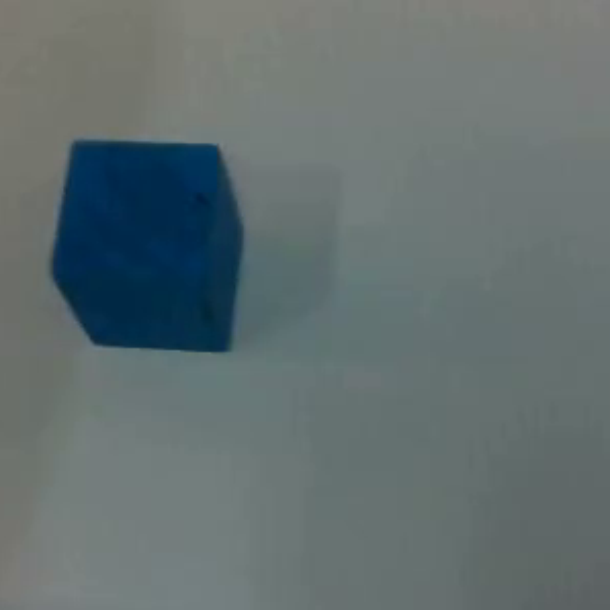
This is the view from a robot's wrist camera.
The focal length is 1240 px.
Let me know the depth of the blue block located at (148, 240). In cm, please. The distance between the lens and the blue block located at (148, 240) is 39.0 cm.
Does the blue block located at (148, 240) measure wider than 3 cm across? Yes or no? yes
